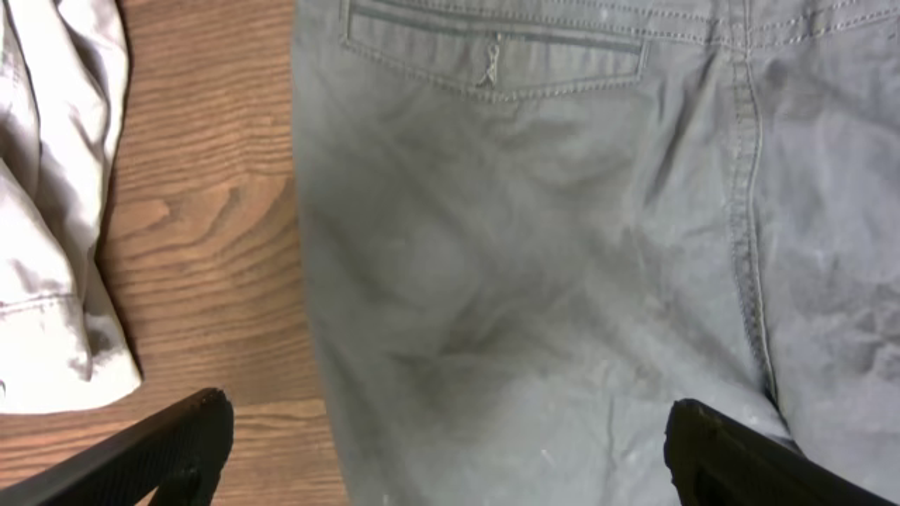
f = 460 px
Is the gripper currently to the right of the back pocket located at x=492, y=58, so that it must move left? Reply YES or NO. NO
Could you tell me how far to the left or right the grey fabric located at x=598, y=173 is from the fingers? 0.072m to the right
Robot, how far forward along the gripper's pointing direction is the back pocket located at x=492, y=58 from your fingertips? About 0.160m
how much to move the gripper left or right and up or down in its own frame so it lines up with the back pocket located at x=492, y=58 0.020m to the right, then 0.061m up
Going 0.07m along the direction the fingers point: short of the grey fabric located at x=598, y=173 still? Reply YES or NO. YES
